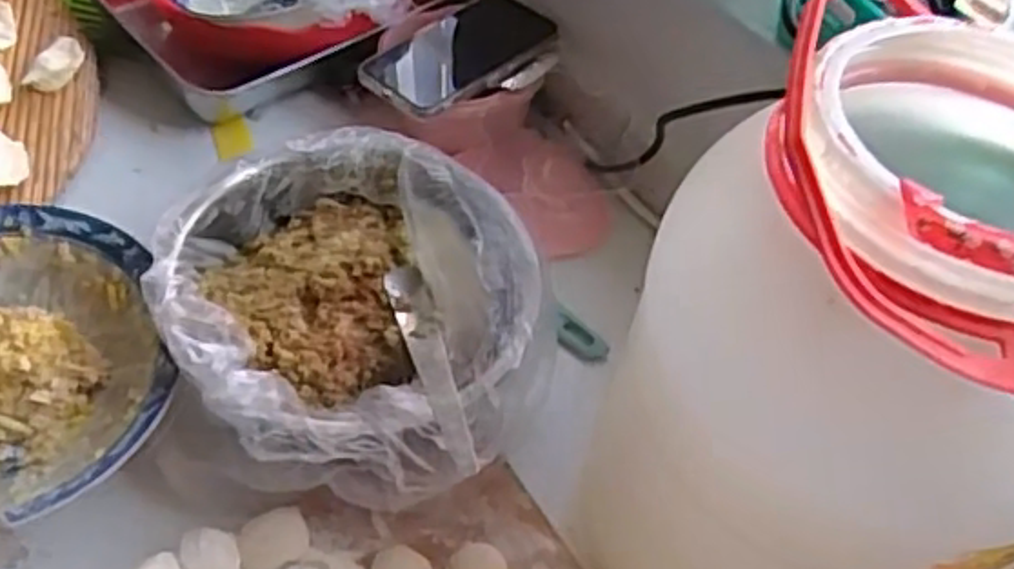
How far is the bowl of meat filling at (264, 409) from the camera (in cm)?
55.9
